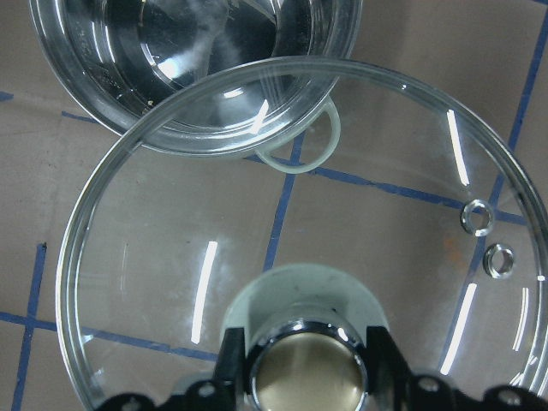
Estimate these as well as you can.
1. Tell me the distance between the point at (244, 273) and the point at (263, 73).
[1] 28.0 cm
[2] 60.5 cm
1
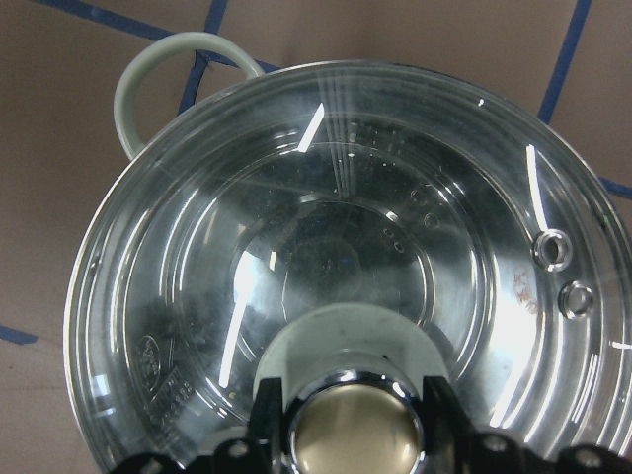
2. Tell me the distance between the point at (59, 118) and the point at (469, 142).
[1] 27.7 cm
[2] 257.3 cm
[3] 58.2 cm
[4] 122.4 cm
1
